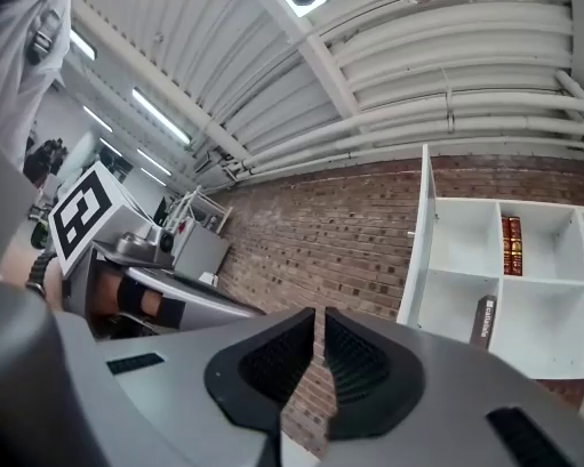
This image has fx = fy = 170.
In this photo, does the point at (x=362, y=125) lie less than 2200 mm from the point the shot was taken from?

yes

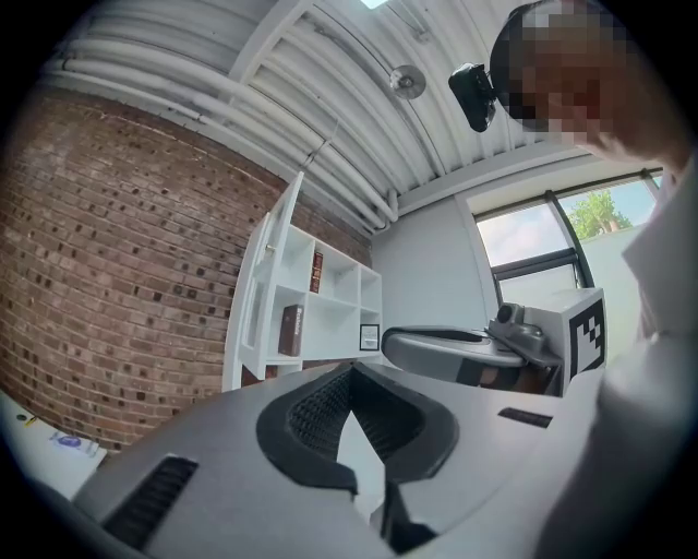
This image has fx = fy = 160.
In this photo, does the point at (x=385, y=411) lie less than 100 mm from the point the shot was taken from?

yes

